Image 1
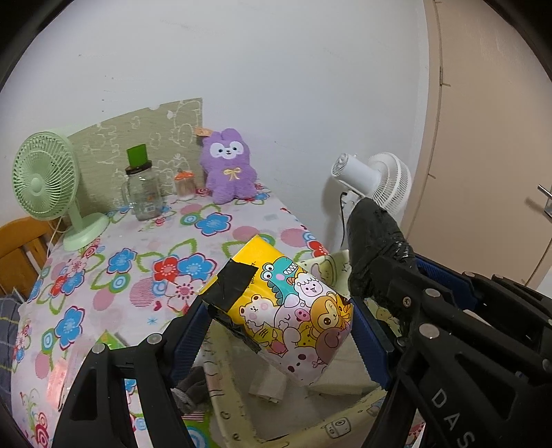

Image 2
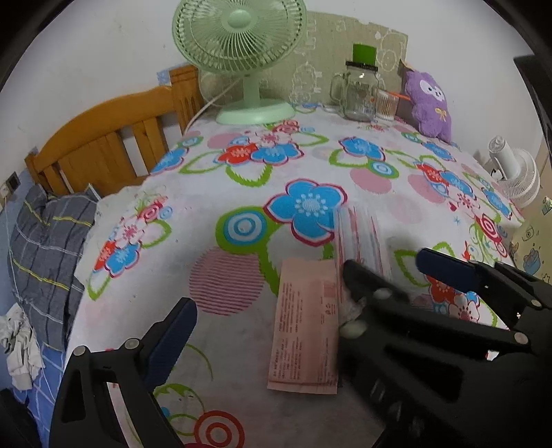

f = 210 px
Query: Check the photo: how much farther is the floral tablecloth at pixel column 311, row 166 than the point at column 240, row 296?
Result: 11.0 centimeters
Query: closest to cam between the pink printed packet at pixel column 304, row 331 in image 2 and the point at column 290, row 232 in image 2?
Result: the pink printed packet at pixel column 304, row 331 in image 2
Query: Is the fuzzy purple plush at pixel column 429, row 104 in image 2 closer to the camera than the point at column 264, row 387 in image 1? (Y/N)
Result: N
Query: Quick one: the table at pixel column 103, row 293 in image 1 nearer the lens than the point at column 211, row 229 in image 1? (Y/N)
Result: Y
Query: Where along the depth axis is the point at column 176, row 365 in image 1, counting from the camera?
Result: 6.3 centimeters
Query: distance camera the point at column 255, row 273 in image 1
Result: 10.7 centimeters
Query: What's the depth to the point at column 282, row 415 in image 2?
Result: 8.8 centimeters
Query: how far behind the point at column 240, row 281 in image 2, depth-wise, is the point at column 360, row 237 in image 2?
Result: 2.3 centimeters
